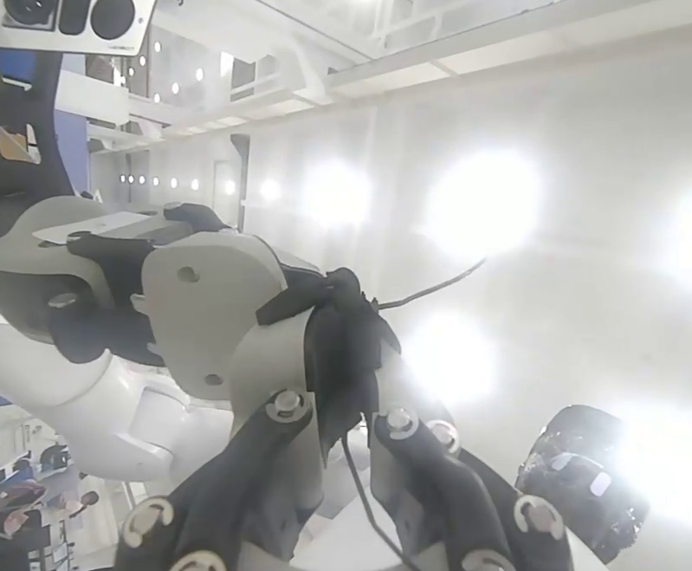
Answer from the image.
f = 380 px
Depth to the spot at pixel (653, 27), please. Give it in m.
Depth: 3.42 m.
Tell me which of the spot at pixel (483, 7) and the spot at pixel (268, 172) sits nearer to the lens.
The spot at pixel (483, 7), by the look of it.
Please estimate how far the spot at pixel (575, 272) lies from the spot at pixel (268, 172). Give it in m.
About 4.76 m.
